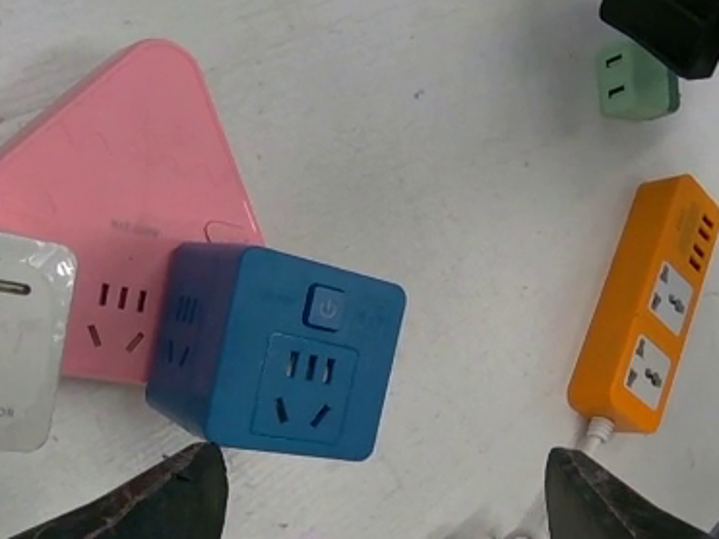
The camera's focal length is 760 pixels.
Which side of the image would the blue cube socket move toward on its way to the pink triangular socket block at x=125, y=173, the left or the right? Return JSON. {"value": "left"}
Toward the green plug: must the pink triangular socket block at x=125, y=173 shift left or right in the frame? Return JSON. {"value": "right"}
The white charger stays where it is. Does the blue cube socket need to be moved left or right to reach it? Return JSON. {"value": "left"}
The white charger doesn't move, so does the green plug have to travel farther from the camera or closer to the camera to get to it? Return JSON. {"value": "closer"}
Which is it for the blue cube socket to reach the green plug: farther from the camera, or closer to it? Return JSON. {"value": "farther"}
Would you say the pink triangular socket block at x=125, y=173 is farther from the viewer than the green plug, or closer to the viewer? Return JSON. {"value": "closer"}
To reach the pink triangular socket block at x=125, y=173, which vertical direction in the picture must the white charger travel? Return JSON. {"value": "up"}
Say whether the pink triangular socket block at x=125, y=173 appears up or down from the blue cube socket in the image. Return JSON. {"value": "up"}
